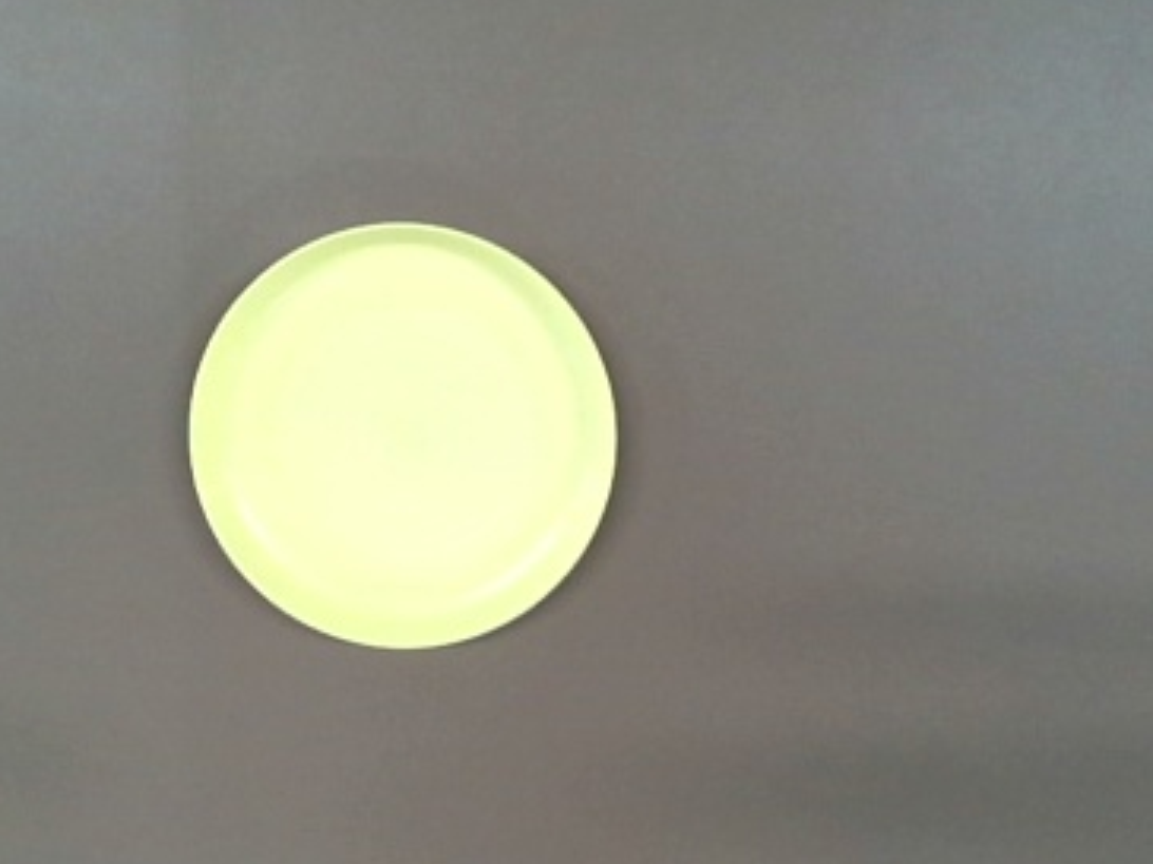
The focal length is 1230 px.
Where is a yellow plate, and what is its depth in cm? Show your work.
Pixel: (400, 435)
Opposite edges: (191, 436), (616, 436)
Apparent span = 616 − 191 = 425 px
True span ≈ 18.6 cm
Depth = focal length × true span / apparent span = 1230 × 18.6 / 425 = 53.8 cm
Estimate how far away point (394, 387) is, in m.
0.541
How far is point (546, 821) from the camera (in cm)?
59.1
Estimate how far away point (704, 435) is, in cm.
54.7
